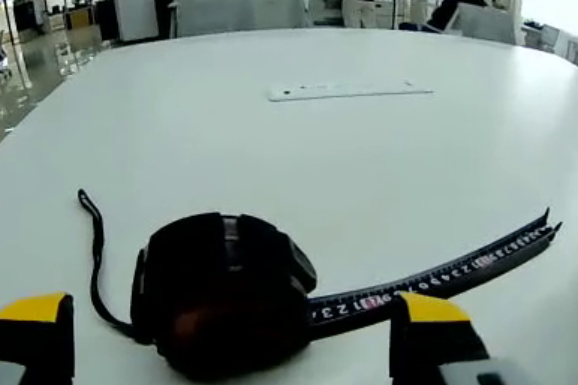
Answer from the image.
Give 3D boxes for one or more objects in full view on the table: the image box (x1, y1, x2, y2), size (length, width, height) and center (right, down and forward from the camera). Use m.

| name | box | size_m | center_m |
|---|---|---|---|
| black tape measure | [78, 189, 560, 379] | [0.345, 0.049, 0.083] | [0.079, 0.045, 0.166] |

